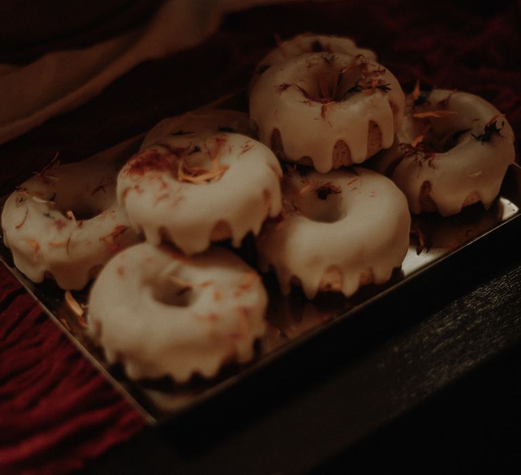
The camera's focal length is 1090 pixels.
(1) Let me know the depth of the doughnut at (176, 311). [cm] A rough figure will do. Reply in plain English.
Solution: The doughnut at (176, 311) lies at roughly 48 cm from the camera.
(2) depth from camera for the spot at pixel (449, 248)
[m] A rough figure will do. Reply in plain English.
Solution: Along the camera's viewing axis, the spot at pixel (449, 248) is 0.56 m out.
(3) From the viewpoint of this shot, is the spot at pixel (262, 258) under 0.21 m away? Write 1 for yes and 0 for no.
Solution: 0
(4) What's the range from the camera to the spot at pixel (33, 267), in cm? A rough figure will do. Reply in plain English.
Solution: The estimated depth of the spot at pixel (33, 267) from the camera is 54 cm.
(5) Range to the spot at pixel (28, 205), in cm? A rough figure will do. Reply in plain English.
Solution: The range from the camera to the spot at pixel (28, 205) is 54 cm.
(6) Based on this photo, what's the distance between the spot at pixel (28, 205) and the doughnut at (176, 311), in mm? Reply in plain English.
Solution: Measured in 3D, the distance from the spot at pixel (28, 205) to the doughnut at (176, 311) is 113 mm.
